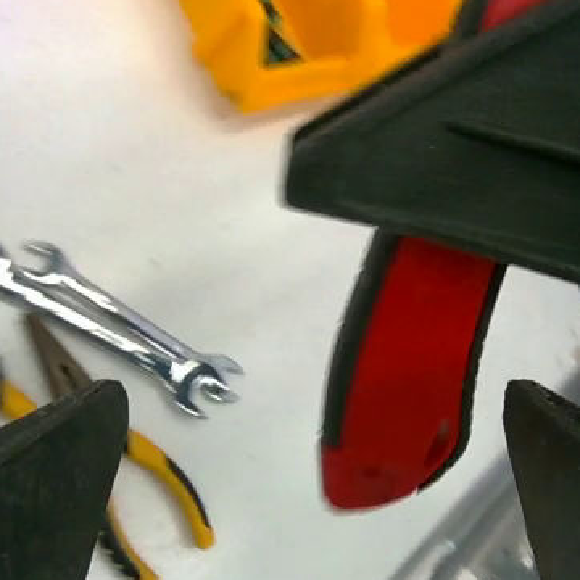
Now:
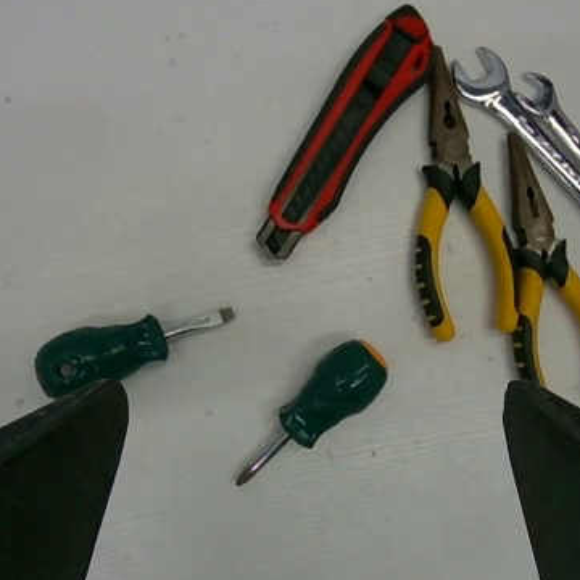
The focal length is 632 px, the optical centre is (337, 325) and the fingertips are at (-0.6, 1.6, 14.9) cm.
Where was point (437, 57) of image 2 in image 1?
out of view
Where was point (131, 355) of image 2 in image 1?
out of view
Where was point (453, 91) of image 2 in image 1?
out of view
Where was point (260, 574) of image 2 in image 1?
out of view
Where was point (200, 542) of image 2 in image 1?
out of view
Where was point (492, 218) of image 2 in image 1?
[26, 408]
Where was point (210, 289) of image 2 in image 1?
out of view
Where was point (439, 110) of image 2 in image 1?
out of view
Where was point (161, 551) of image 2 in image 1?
out of view
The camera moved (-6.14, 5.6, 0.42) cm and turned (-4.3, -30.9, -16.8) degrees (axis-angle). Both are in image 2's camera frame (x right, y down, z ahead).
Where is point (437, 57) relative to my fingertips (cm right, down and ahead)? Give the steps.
Same point in image 1: out of view, so can't triangulate
Estimated depth ~ 35.0 cm
Right of the camera ~ 5.6 cm
Down from the camera ~ -15.0 cm
Offset = (right, down, depth) - fingertips = (5.6, -15.0, 35.0) - (-0.6, 1.6, 14.9) = (6.2, -16.6, 20.1) cm
Is that point where the fingertips would close? no
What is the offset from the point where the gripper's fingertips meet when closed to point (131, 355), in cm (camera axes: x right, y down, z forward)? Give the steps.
Same point in image 1: out of view, so can't triangulate
Estimated depth ~ 29.3 cm
Right of the camera = (x - centre x) * depth / focal length = (131 - 337) * 29.3 / 632 = -9.6 cm
Down from the camera = (y - centre y) * depth / focal length = (355 - 325) * 29.3 / 632 = 1.4 cm
Offset = (right, down, depth) - fingertips = (-9.6, 1.4, 29.3) - (-0.6, 1.6, 14.9) = (-9.0, -0.2, 14.4) cm
Is that point where the fingertips would close? no
